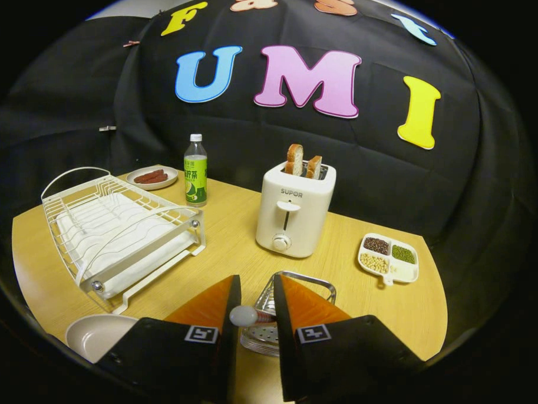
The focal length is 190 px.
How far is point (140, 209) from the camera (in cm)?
42.9
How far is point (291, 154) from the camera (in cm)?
35.5
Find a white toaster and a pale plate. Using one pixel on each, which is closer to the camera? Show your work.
White toaster: pixel (295, 196), depth ≈ 30.1 cm
Pale plate: pixel (146, 170), depth ≈ 67.5 cm
Compare the depths: 30.1 < 67.5
Closer: white toaster
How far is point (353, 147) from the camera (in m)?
0.547
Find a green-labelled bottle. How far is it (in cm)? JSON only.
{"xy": [196, 157], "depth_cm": 43.8}
